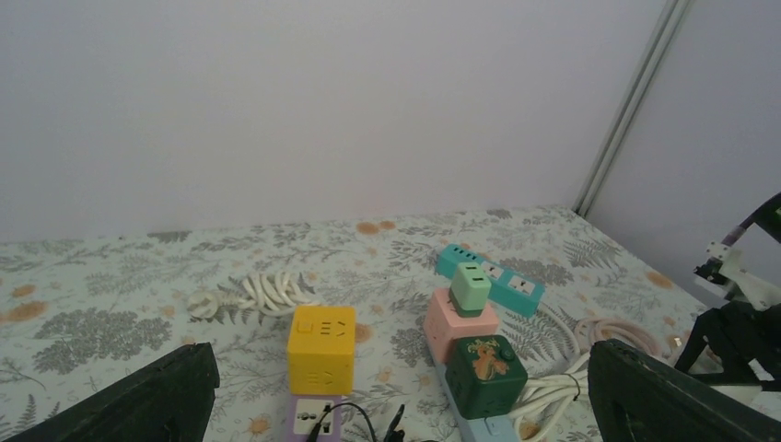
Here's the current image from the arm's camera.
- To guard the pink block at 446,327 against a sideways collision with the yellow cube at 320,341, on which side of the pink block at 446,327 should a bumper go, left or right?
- Left.
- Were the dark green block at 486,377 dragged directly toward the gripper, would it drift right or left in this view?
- Left.
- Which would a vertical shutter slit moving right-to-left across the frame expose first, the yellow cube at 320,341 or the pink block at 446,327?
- The pink block.
